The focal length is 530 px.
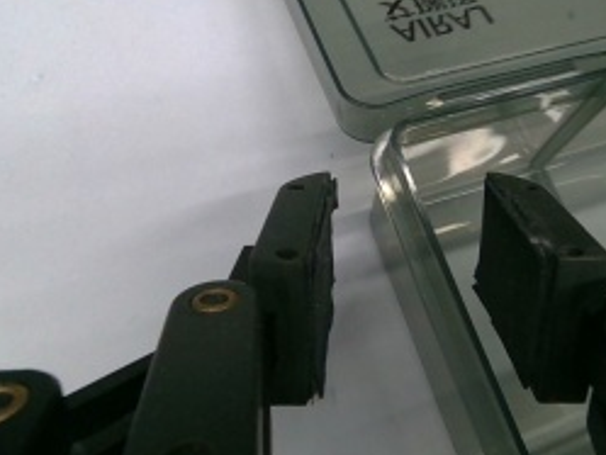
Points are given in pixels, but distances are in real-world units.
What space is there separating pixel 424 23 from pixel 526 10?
33 mm

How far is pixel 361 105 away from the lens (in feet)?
0.438

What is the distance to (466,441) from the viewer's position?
0.358ft

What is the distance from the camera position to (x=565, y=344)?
0.244 feet

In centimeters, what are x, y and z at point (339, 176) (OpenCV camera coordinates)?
(0.9, -1.3, 13.2)

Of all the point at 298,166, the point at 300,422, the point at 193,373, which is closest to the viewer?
the point at 193,373

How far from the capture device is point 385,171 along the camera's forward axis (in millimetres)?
94

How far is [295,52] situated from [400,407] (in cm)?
9.5

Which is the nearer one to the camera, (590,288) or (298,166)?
(590,288)

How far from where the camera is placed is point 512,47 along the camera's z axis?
145 mm

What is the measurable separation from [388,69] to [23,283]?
10.1cm

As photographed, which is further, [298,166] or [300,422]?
[298,166]

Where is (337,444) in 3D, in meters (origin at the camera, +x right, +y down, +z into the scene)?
(0.007, 0.045, 0.111)

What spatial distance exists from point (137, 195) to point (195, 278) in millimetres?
25

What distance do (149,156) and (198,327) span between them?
7.4 centimetres

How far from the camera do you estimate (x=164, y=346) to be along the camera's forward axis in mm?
66

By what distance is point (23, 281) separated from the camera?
121 millimetres

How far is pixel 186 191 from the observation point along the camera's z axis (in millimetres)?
129

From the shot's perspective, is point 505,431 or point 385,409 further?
point 385,409

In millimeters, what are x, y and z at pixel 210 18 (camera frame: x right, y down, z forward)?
(-25, -57, 147)

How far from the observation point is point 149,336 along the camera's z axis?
0.386 feet

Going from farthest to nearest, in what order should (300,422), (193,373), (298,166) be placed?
(298,166)
(300,422)
(193,373)

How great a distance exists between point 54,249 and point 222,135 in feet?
0.150
